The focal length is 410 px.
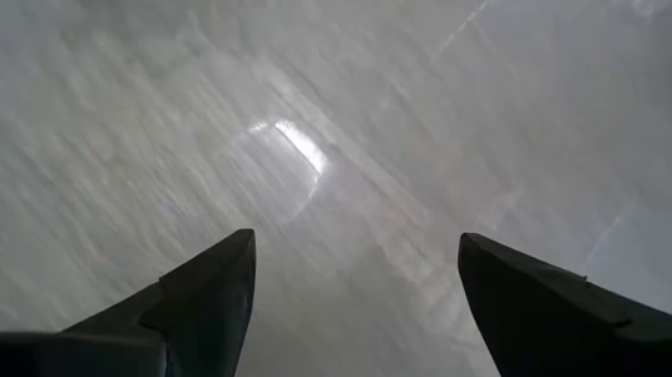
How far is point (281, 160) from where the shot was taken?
0.488 ft

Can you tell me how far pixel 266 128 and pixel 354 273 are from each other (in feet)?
0.204

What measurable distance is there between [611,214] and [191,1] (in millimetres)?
190

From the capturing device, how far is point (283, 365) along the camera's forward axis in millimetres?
137

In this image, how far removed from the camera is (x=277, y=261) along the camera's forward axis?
14.2cm

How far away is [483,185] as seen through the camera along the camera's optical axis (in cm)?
16.2

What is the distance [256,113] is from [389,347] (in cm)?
9.7

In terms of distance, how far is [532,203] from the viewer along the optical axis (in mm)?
164

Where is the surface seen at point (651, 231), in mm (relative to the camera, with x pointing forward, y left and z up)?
(172, -130, -17)

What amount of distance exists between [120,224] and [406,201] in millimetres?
102

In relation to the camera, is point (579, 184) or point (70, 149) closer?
point (70, 149)

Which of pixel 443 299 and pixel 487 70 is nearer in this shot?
pixel 443 299

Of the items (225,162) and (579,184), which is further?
(579,184)

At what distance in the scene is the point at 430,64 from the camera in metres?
0.167

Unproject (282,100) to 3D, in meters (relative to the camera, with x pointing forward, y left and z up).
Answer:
(0.153, 0.020, 0.033)

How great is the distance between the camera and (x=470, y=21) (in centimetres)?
17.5

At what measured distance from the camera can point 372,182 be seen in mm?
154

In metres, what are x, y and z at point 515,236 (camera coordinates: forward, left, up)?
(0.161, -0.070, -0.018)

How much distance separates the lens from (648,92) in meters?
0.185

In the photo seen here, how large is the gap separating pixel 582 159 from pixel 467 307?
8.1 cm

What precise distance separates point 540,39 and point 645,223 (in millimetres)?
89
